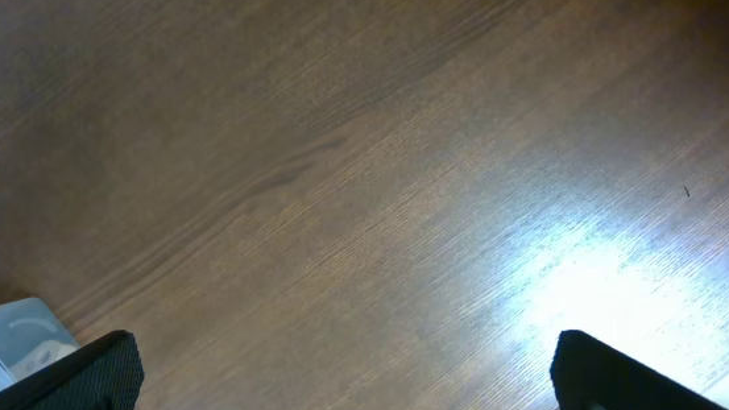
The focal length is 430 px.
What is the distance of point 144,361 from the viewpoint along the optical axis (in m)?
0.362

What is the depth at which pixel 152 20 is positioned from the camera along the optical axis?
0.351 metres

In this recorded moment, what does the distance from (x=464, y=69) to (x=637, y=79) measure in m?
0.156

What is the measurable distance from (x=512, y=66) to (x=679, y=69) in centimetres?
15.3

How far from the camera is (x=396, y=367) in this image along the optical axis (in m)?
0.382

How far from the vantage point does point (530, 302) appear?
39.0cm

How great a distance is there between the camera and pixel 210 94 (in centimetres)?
35.8

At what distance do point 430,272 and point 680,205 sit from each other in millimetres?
235

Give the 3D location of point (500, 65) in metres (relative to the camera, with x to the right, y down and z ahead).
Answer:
(0.119, -0.123, 0.379)

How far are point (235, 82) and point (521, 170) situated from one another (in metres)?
0.261

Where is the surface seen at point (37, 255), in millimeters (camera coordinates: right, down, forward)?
(-281, 43, 350)

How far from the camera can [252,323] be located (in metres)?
0.369

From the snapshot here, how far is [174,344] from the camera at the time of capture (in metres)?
0.364

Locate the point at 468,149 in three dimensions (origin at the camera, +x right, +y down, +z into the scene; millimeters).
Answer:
(91, -49, 380)

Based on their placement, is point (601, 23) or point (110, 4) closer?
point (110, 4)

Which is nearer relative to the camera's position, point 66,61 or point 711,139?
point 66,61

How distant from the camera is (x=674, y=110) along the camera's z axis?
0.394m

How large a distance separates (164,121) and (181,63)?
5.2cm

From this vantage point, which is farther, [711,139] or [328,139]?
[711,139]

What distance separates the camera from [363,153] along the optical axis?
1.219ft

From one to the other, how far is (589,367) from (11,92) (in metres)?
0.449
